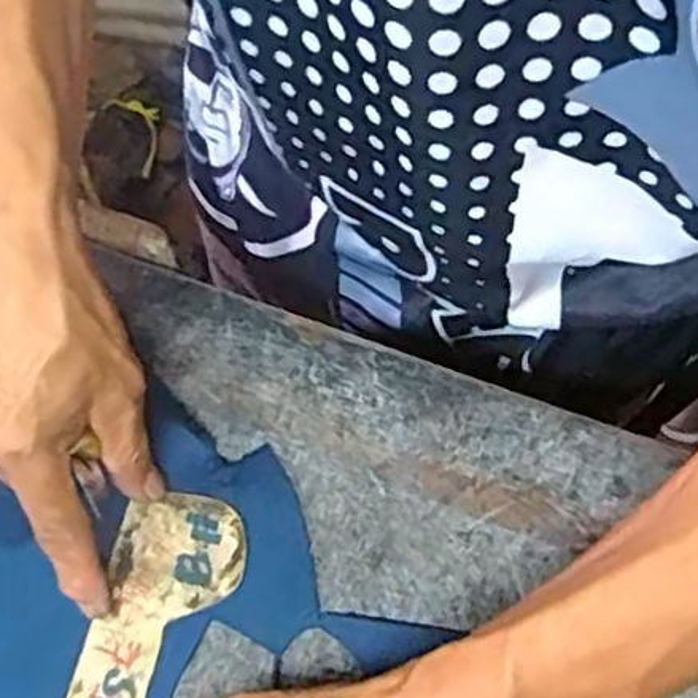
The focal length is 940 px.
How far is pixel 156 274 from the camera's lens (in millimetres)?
448

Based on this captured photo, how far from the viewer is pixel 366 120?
0.33 meters

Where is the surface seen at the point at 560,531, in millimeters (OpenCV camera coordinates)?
(94, 81, 416)

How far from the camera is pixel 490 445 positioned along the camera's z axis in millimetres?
428

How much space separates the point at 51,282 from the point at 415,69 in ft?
0.50

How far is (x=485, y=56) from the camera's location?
28.3cm

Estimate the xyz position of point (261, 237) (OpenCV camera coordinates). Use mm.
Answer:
(-51, -64, 543)

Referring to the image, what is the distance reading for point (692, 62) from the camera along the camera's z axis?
0.853 ft

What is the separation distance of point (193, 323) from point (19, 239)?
0.378ft

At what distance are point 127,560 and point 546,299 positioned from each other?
0.22 meters

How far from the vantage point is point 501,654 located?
0.33 m

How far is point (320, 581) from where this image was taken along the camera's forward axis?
1.338 ft

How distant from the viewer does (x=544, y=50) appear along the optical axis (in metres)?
0.28

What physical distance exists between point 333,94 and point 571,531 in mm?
217

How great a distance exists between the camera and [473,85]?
0.29m

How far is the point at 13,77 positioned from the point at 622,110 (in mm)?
210

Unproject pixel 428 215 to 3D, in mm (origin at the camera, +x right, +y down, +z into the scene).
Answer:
(30, -50, 354)
